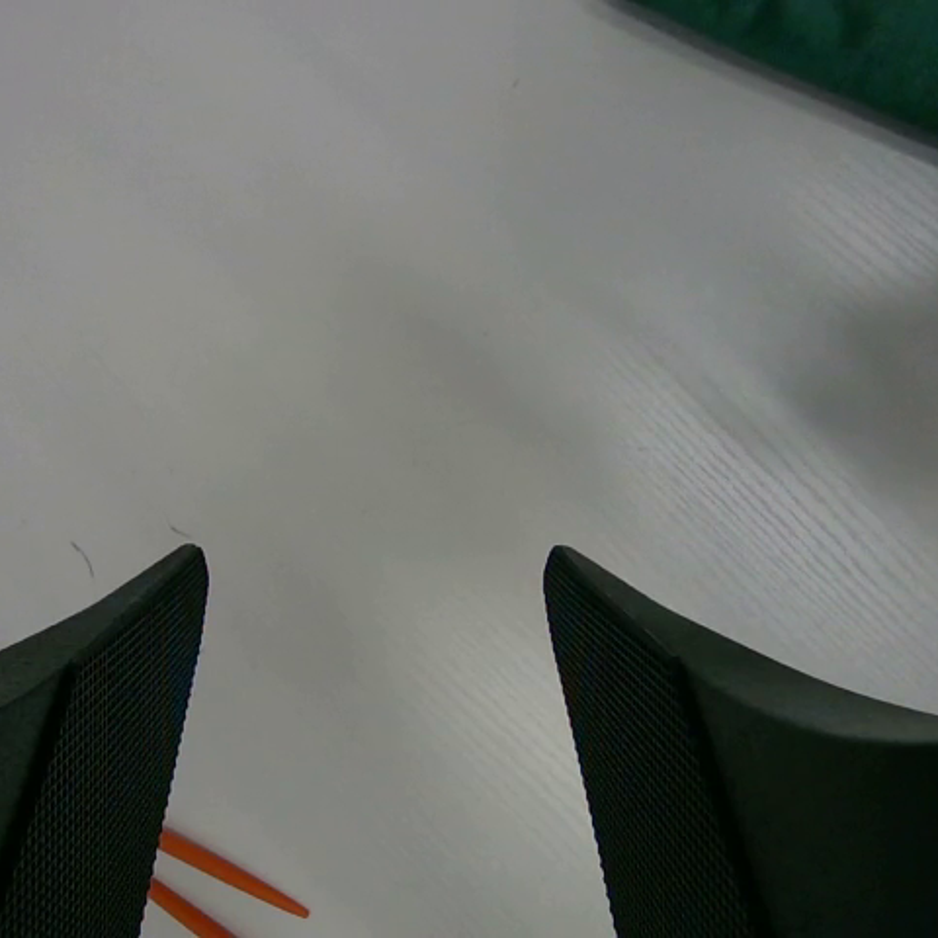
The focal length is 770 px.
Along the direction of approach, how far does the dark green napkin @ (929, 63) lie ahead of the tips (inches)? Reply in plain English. Approximately 7 in.
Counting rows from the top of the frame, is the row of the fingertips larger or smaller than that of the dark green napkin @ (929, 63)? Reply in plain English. The row number is larger for the fingertips.
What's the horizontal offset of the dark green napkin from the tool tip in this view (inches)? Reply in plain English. 7 in to the right.
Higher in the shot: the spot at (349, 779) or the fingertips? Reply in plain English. In the shot, the fingertips appear higher than the spot at (349, 779).
